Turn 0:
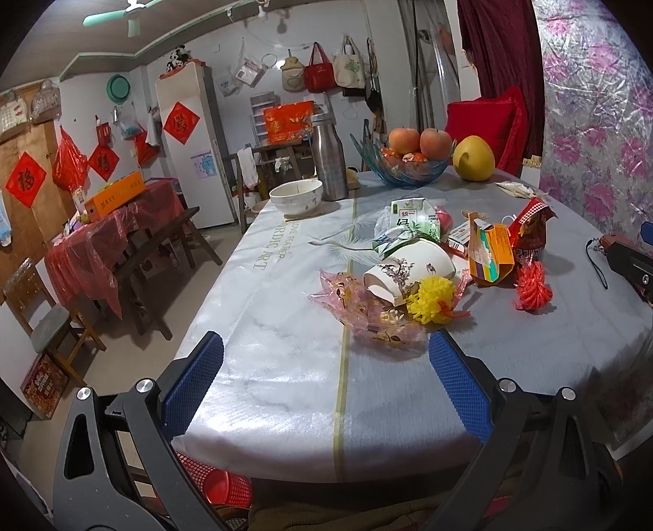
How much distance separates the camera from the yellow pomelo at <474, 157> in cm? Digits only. 51.9
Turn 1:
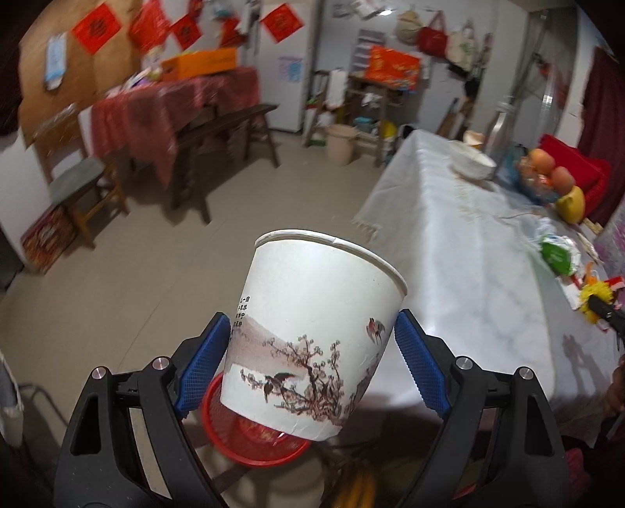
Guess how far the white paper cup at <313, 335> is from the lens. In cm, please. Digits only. 8.4
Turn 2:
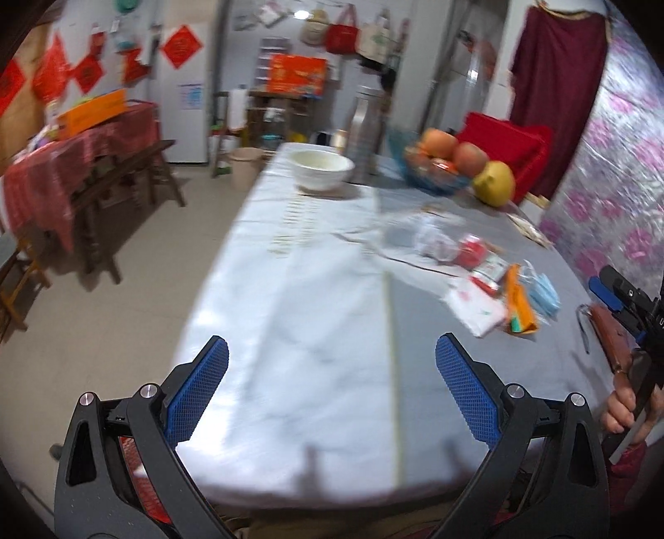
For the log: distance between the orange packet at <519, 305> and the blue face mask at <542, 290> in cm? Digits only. 8.9
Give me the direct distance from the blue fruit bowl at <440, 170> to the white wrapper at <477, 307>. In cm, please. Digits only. 34.3
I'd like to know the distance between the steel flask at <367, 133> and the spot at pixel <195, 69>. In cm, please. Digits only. 206.0
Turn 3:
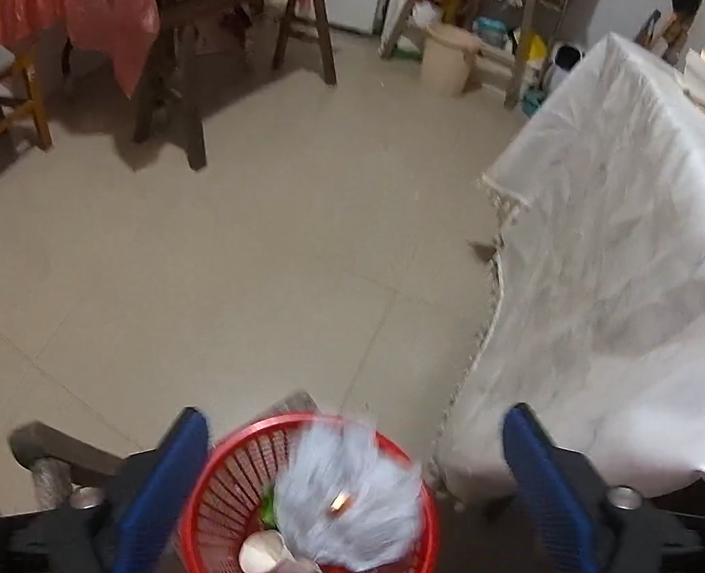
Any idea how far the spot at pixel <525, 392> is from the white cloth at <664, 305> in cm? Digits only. 17.0
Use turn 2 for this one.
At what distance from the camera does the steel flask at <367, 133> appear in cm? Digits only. 45.6
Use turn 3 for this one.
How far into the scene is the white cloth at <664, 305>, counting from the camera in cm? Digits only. 18.8
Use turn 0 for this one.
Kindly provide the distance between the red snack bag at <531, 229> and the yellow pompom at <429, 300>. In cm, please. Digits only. 17.4
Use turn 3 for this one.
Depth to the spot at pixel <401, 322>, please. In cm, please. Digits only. 95.9
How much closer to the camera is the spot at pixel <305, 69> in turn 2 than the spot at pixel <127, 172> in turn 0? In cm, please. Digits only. 40.2
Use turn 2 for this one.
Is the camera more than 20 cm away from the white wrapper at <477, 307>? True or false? true
